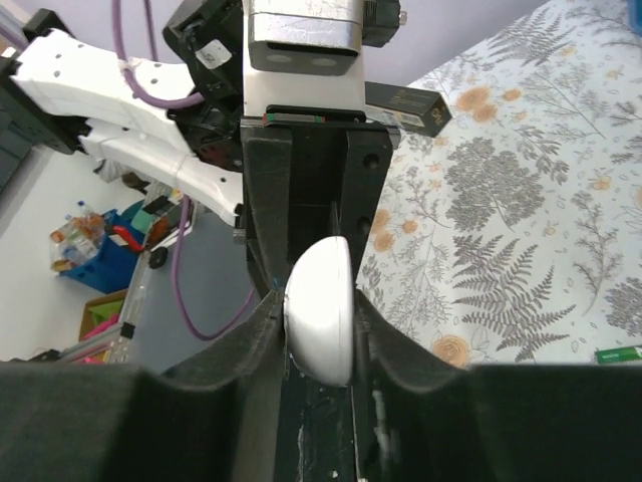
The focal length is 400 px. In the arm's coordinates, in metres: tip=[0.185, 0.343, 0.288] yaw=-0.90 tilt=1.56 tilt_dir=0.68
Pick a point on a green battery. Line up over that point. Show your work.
Green battery: at (612, 355)
Where the gripper would land: (505, 442)
Error right in the picture ≈ 0.096 m
Error up in the picture ≈ 0.046 m
Picture right, in the arm's axes = (cos(yaw), sin(yaw)) = (cos(-0.90), sin(-0.90)) = (0.622, -0.783)
Picture up, in the arm's axes = (-sin(yaw), cos(yaw)) = (0.783, 0.622)
Move = error right × picture right + error up × picture up = 0.096 × (0.622, -0.783) + 0.046 × (0.783, 0.622) = (0.096, -0.047) m
New position = tip + move = (0.185, 0.343) + (0.096, -0.047) = (0.281, 0.296) m
Length of the move = √(0.096² + (-0.047)²) = 0.107 m
Lined up already (within 0.02 m)? 0.107 ≥ 0.02, so no
